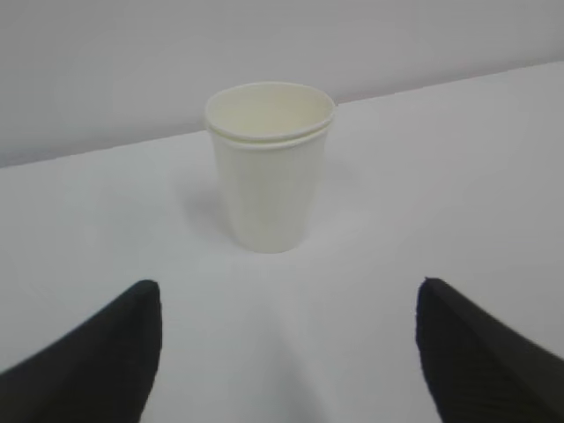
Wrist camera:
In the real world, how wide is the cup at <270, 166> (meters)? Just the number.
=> 0.061
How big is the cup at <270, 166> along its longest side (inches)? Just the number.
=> 4.0
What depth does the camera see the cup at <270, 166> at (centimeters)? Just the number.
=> 22.4
